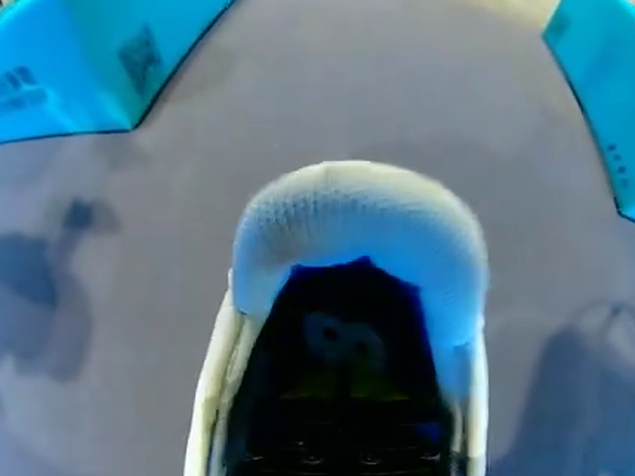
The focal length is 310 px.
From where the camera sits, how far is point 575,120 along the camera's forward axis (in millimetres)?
218

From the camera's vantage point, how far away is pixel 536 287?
15.6 centimetres

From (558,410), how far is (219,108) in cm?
30.6

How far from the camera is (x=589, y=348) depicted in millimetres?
138

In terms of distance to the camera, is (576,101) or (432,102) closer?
(432,102)

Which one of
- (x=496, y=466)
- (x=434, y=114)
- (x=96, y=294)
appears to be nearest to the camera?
(x=496, y=466)

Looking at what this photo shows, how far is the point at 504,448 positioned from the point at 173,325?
0.638 feet

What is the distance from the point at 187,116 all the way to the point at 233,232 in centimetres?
10.7

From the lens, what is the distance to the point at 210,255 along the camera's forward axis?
16.5cm

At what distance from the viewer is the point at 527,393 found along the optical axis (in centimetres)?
13.2

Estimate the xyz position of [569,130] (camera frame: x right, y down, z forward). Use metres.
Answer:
(0.234, -0.106, 0.211)

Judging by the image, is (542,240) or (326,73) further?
(326,73)

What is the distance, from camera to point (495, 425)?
0.127m

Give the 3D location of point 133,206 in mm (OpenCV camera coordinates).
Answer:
(-120, -22, 177)

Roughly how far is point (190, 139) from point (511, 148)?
0.233 metres

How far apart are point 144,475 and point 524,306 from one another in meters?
0.243

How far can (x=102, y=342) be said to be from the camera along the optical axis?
144mm

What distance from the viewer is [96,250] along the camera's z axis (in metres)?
0.166

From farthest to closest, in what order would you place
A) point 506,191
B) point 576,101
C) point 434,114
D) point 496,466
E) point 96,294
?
point 576,101 > point 434,114 > point 506,191 > point 96,294 > point 496,466

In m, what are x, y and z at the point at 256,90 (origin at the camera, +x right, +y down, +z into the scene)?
(-0.047, -0.110, 0.213)

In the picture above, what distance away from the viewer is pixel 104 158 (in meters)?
0.193

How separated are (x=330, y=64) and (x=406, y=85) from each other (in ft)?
0.206
